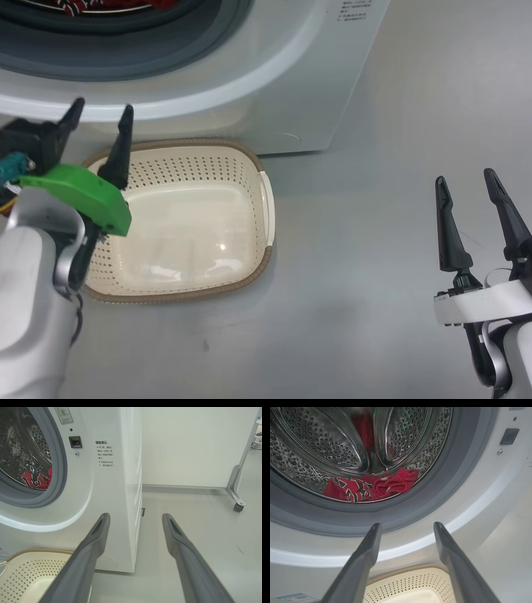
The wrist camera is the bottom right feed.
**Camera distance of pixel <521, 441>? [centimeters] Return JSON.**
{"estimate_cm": 16.2}

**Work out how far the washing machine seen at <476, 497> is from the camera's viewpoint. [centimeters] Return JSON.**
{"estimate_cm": 23.8}

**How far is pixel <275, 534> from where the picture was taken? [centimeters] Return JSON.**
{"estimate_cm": 19.7}

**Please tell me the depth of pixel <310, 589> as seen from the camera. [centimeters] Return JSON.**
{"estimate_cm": 29.3}

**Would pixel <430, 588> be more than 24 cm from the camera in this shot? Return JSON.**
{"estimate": true}

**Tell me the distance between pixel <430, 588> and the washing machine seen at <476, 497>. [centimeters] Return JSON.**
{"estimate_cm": 34.1}

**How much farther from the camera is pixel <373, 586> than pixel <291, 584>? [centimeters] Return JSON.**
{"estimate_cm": 7.0}

